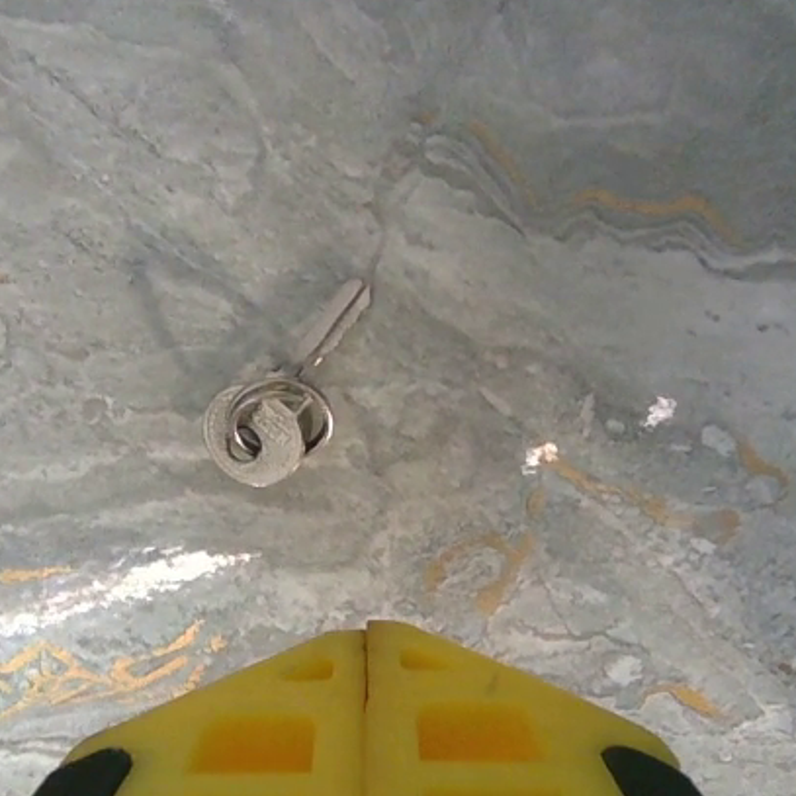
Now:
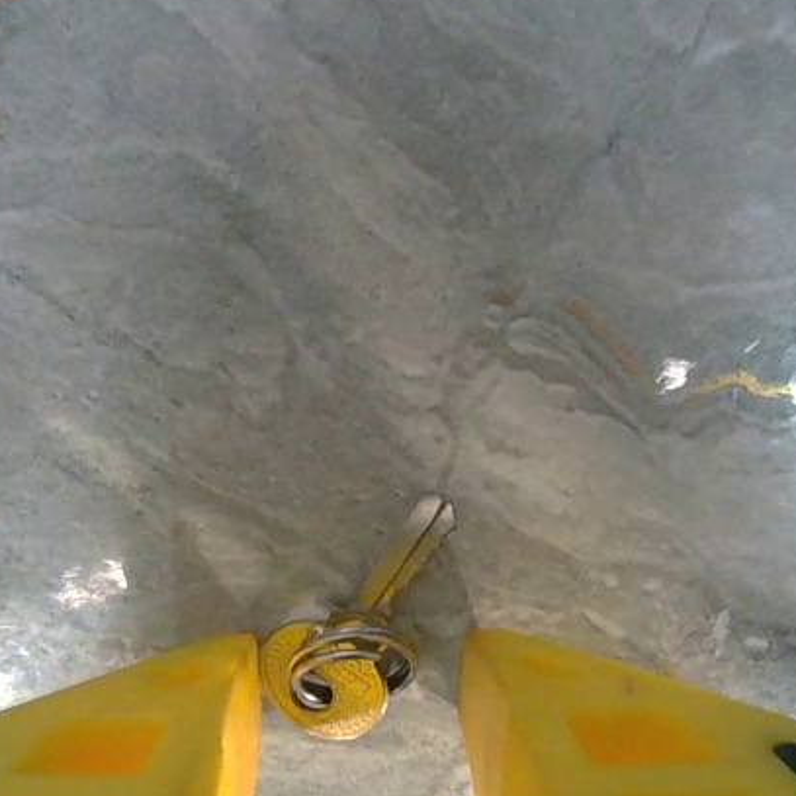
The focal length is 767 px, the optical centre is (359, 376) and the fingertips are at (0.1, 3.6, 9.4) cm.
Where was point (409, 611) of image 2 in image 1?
[340, 382]
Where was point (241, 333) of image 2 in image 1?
[225, 134]
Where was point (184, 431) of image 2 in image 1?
[174, 213]
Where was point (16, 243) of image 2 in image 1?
[58, 51]
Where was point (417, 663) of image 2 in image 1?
[342, 429]
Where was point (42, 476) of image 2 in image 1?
[56, 247]
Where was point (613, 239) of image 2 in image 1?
[504, 77]
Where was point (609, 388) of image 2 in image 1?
[500, 196]
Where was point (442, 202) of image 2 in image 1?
[380, 40]
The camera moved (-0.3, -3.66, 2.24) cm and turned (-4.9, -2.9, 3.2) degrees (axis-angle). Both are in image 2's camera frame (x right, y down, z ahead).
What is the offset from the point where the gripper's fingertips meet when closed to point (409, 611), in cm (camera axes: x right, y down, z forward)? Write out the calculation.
Same point in image 1: (340, 382)
Lens distortion: small
Corrected for the turn = (340, 382) rotated by (4.9, 2.9, -3.2) degrees = (377, 316)
Parallax in y = 316 − 611 = -295 px
Pixels from centre = 316 − 376 = -60 px
Depth = (focal length × move down − pixels from centre × move ahead) / parallax = (767 × (-3.66) − (-60) × 2.24) / (-295) = (-2807.22 − (-134.4)) / (-295) = -2672.82 / (-295) = 9.1 cm
Right of the camera = (x − centre x) × depth / focal length = (409 − 359) × 9.1 / 767 = 0.6 cm
Down from the camera = (y − centre y) × depth / focal length = (611 − 376) × 9.1 / 767 = 2.8 cm
From the fingertips = (right, down, depth) − fingertips = (0.6, 2.8, 9.1) − (0.1, 3.6, 9.4) = (0.5, -0.8, -0.3) cm
Between the fingers? yes
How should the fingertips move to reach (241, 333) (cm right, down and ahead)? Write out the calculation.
Same point in image 1: (225, 134)
Lens distortion: small
Corrected for the turn = (225, 134) rotated by (4.9, 2.9, -3.2) degrees = (246, 69)
Parallax in y = 69 − 333 = -264 px
Pixels from centre = 69 − 376 = -307 px
Depth = (focal length × move down − pixels from centre × move ahead) / parallax = (767 × (-3.66) − (-307) × 2.24) / (-264) = (-2807.22 − (-687.68)) / (-264) = -2119.54 / (-264) = 8.0 cm
Right of the camera = (x − centre x) × depth / focal length = (241 − 359) × 8.0 / 767 = -1.2 cm
Down from the camera = (y − centre y) × depth / focal length = (333 − 376) × 8.0 / 767 = -0.4 cm
From the fingertips = (right, down, depth) − fingertips = (-1.2, -0.4, 8.0) − (0.1, 3.6, 9.4) = (-1.3, -4.0, -1.4) cm
Between the fingers? no
